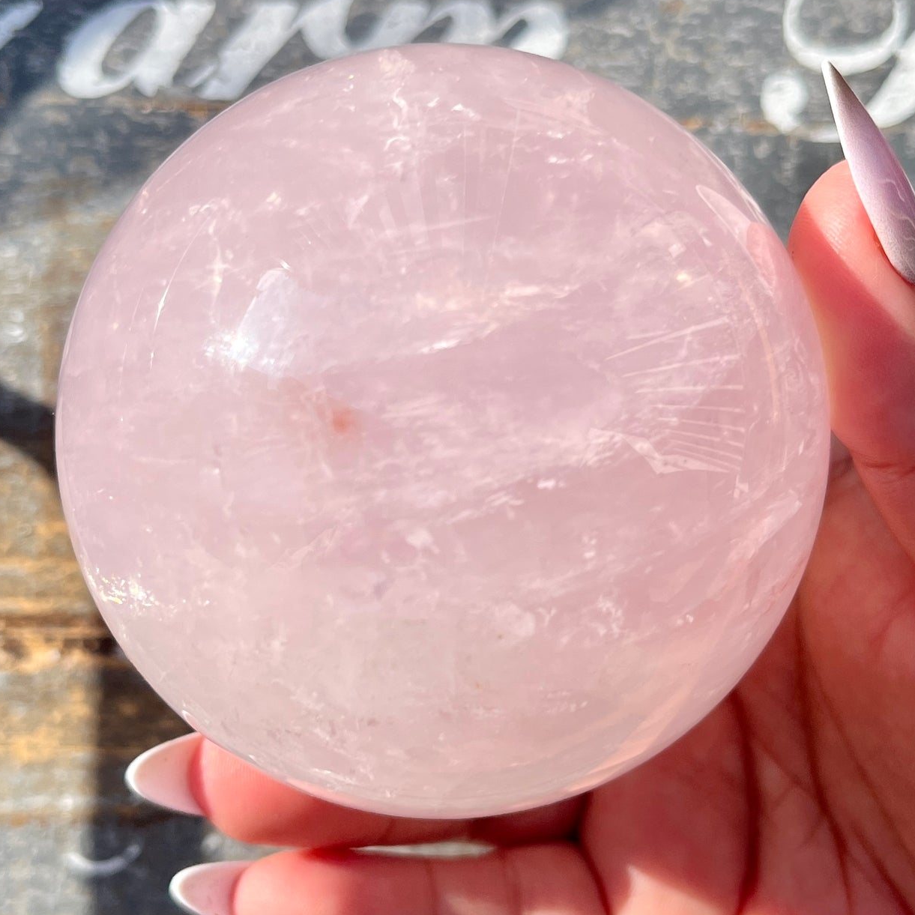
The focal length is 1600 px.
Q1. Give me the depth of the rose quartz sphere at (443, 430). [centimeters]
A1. Roughly 18cm from the viewpoint.

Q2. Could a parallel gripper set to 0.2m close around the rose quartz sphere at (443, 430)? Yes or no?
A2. Yes

